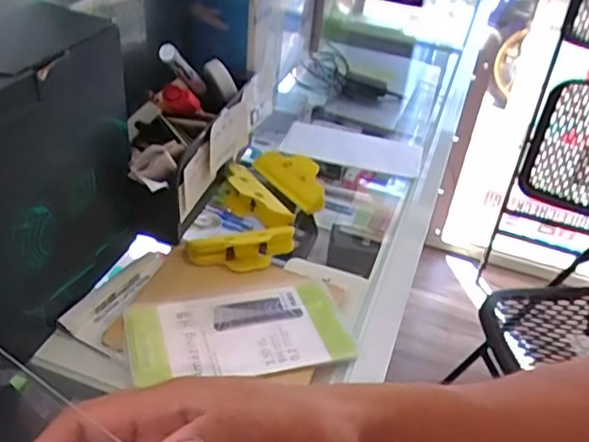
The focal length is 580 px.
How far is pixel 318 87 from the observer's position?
113.5cm

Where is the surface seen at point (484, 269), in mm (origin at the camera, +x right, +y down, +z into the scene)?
(684, 174, 2108)

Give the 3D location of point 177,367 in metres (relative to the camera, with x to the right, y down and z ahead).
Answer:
(-0.083, 0.104, 0.415)

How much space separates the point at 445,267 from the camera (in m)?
2.198

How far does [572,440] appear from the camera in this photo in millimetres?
331

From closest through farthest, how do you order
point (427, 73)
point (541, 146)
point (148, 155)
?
point (148, 155), point (427, 73), point (541, 146)

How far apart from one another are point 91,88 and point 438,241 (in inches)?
75.83

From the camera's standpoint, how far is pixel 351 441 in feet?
0.823

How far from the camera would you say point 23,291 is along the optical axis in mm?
380

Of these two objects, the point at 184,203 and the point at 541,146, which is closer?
the point at 184,203

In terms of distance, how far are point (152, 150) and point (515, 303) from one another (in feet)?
3.793

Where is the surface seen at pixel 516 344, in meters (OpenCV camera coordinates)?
(0.508, 0.282, 1.337)

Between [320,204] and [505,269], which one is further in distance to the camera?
[505,269]

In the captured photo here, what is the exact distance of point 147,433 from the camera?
0.793ft

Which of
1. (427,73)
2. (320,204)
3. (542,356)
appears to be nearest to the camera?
(320,204)

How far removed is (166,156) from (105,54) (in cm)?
8.9

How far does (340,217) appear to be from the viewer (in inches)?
38.29

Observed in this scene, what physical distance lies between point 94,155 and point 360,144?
37.8 centimetres

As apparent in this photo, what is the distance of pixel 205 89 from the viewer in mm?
560

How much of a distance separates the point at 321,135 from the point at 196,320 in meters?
0.351

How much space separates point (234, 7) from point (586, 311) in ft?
4.089

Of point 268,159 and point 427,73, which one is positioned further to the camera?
point 427,73

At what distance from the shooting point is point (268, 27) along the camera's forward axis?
2.100 ft
